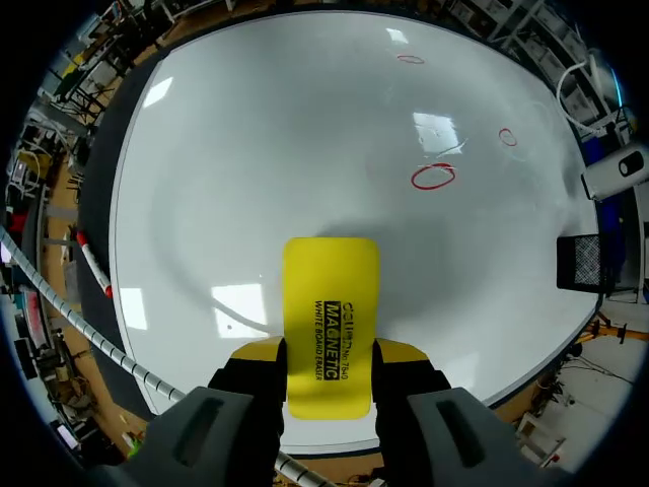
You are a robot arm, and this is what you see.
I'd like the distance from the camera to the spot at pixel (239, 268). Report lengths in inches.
6.1in

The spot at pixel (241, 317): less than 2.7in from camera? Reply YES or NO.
NO

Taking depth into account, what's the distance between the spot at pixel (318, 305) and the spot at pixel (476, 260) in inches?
6.0in

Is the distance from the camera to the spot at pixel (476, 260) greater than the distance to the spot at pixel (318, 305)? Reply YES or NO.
YES

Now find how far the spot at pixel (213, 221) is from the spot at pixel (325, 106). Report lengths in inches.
5.6in

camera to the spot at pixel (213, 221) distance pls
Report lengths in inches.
6.1in

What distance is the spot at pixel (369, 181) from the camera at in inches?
6.3in

